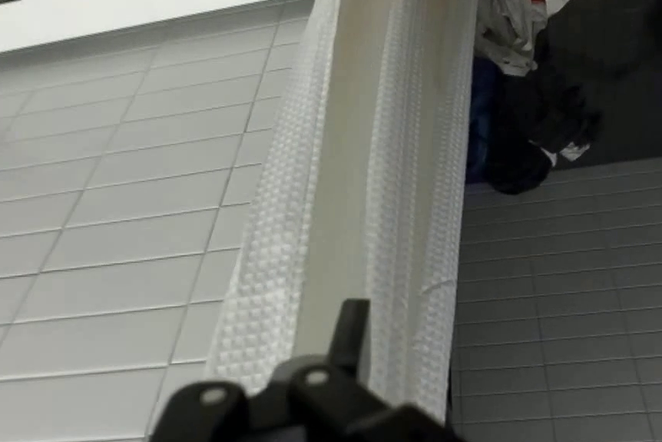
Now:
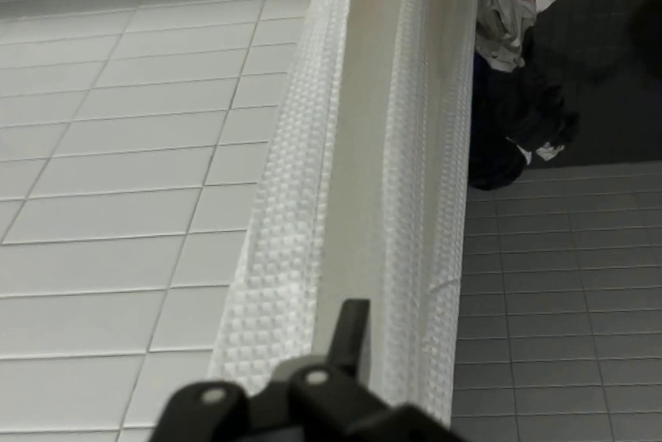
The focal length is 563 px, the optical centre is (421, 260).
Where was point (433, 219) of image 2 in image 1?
[427, 224]
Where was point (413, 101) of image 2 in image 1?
[399, 112]
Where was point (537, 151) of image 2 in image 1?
[562, 152]
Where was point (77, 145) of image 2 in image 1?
[107, 176]
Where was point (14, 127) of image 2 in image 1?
[53, 164]
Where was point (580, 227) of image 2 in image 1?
[610, 225]
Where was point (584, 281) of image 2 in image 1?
[617, 280]
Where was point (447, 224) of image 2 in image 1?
[442, 228]
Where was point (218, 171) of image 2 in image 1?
[233, 191]
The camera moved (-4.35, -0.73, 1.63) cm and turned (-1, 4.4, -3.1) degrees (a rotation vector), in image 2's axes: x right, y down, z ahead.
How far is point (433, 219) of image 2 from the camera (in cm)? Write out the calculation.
Same point in image 1: (427, 224)
Lens distortion: small
Corrected for the turn = (427, 224) rotated by (1, -4.4, 3.1) degrees = (386, 213)
Shift in x = 386 - 433 = -47 px
Pixels from centre = 386 - 421 = -35 px
Depth = (focal length × move right - pixels from centre × move ahead) / shift = (563 × (-4.35) - (-35) × 1.63) / (-47) = (-2449.05 - (-57.05)) / (-47) = -2392 / (-47) = 50.9 cm
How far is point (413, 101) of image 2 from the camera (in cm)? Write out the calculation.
Same point in image 1: (399, 112)
Lens distortion: small
Corrected for the turn = (399, 112) rotated by (1, -4.4, 3.1) degrees = (364, 98)
Shift in x = 364 - 413 = -49 px
Pixels from centre = 364 - 421 = -57 px
Depth = (focal length × move right - pixels from centre × move ahead) / shift = (563 × (-4.35) - (-57) × 1.63) / (-49) = (-2449.05 - (-92.91)) / (-49) = -2356.14 / (-49) = 48.1 cm
